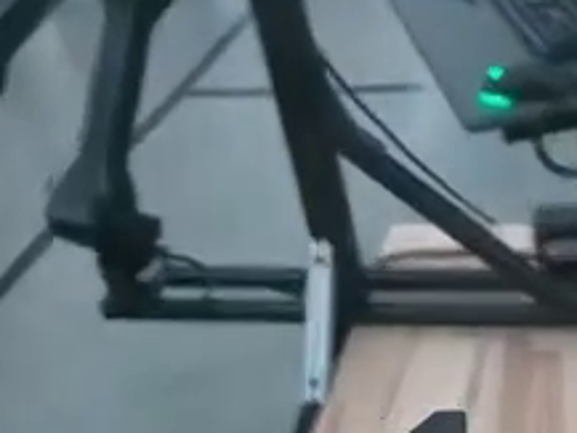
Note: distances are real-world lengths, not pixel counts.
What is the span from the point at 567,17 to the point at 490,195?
1222 mm

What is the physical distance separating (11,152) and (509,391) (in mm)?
2902

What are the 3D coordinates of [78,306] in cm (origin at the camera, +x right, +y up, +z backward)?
(-55.9, -25.5, -254.0)

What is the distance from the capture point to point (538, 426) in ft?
2.364

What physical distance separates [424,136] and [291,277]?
1.857 metres

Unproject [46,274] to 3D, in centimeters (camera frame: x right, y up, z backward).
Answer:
(-67.9, -17.8, -270.4)

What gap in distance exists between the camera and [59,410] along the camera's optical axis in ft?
7.190

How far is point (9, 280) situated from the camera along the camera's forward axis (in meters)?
2.733

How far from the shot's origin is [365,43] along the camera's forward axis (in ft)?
10.302

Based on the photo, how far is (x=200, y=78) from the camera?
357.2 centimetres

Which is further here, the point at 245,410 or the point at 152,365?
the point at 152,365

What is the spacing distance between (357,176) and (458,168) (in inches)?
64.48

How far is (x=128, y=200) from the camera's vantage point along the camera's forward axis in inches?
36.62

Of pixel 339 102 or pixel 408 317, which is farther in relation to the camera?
pixel 408 317

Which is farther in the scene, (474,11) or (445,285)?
(474,11)

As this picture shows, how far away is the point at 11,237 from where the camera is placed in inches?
114.24

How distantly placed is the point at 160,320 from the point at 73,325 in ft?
5.121

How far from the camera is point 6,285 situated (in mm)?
2711

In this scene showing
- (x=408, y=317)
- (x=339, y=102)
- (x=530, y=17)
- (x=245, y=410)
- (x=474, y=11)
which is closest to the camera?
(x=339, y=102)

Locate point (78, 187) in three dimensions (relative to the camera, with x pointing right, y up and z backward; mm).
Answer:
(-194, 25, -897)

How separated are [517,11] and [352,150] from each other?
1.945 ft

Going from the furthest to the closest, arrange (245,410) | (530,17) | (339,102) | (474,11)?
(245,410)
(474,11)
(530,17)
(339,102)

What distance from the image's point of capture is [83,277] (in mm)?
2649
